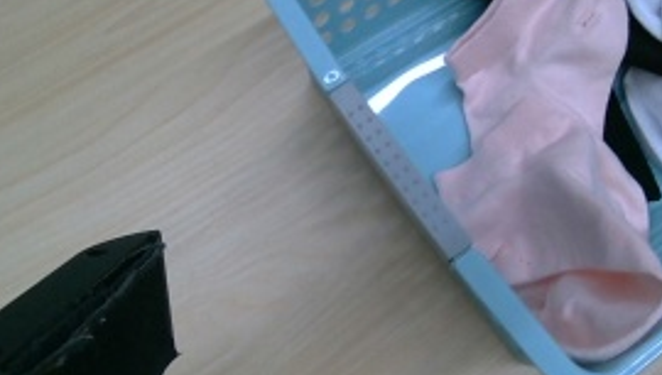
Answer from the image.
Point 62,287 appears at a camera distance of 2.9in.
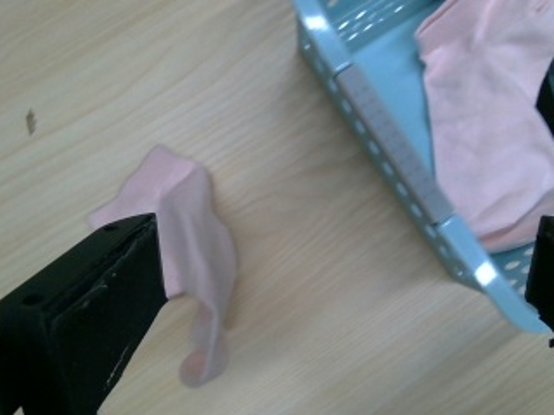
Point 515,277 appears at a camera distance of 7.8in.
